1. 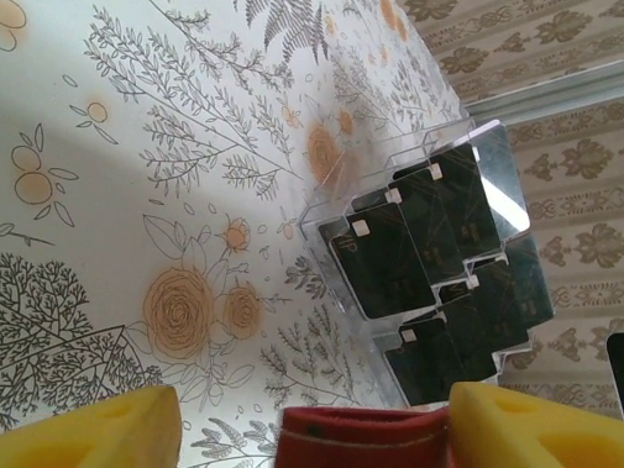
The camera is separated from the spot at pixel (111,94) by 0.19 m.
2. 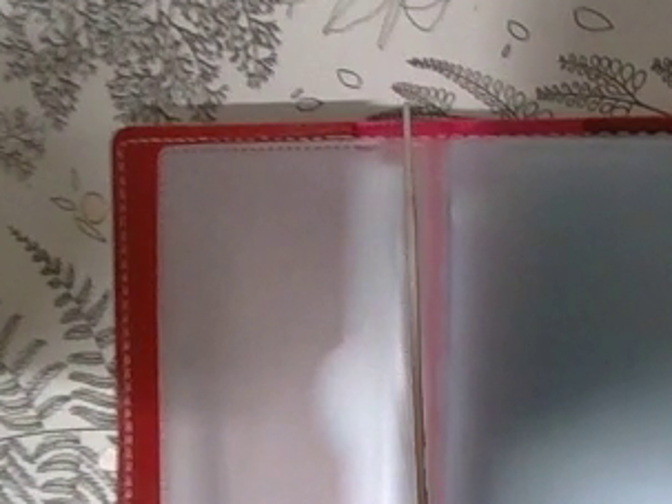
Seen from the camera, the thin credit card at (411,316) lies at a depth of 0.16 m.
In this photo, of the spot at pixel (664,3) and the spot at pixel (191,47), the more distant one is the spot at pixel (191,47).
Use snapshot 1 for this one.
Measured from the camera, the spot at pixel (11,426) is 0.14 m away.
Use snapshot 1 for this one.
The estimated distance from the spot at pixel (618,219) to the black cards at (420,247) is 0.53 m.
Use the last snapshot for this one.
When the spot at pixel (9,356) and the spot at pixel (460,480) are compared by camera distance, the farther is the spot at pixel (9,356).
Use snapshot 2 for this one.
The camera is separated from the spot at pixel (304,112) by 0.17 m.
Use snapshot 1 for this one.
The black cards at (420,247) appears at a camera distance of 0.32 m.
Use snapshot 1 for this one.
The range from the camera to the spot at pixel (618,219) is 0.70 m.
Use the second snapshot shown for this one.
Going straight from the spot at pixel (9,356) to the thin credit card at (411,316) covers 0.11 m.
